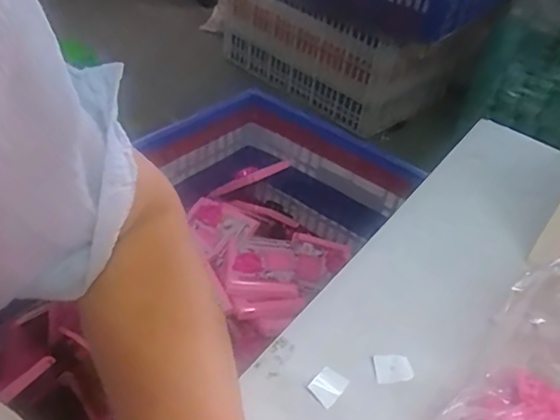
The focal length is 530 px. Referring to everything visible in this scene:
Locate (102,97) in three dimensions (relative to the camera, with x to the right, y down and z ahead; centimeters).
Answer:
(-9.8, -6.2, 29.5)

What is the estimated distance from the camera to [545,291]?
0.40m

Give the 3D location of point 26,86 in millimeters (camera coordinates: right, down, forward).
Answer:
(-112, -55, 238)

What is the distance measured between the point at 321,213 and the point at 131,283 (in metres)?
0.96

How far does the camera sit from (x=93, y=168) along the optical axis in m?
0.27

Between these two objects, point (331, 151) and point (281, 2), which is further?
point (281, 2)

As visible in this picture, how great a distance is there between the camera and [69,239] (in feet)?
0.89

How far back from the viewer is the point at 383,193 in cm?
110.4

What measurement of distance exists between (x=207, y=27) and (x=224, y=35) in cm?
23.6

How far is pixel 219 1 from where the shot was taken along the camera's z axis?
93.93 inches

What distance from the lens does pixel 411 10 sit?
1419mm

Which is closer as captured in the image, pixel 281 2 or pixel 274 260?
pixel 274 260

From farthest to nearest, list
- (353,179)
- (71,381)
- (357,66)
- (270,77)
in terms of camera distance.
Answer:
(270,77) → (357,66) → (353,179) → (71,381)

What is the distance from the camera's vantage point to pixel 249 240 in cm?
104.3

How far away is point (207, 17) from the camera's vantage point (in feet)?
8.06

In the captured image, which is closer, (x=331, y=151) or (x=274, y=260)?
(x=274, y=260)

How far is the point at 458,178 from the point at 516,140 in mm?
163

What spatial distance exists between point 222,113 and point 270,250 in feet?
1.27

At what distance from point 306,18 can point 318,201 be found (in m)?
0.85

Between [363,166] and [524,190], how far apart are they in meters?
0.51

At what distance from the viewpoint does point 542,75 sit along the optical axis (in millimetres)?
1642

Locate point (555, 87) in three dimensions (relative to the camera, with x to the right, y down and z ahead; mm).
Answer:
(891, -396, 1664)

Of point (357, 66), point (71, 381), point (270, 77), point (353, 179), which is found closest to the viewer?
point (71, 381)
